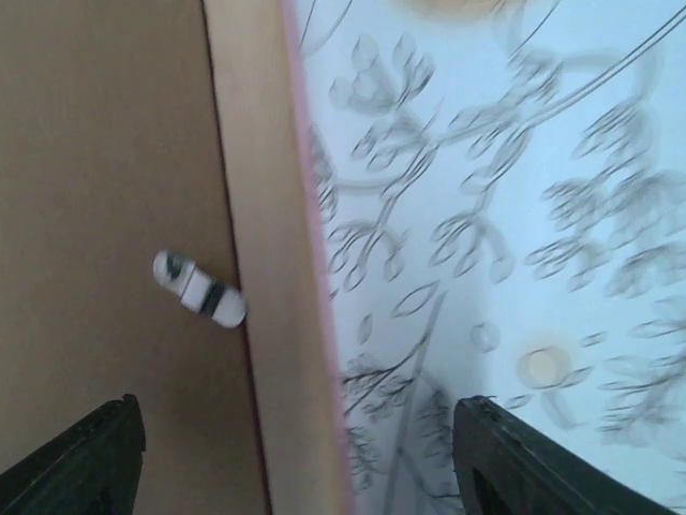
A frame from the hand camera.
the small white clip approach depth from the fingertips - 1.8 cm
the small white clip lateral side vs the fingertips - left
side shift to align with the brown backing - left: 7.1 cm
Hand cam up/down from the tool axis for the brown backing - up
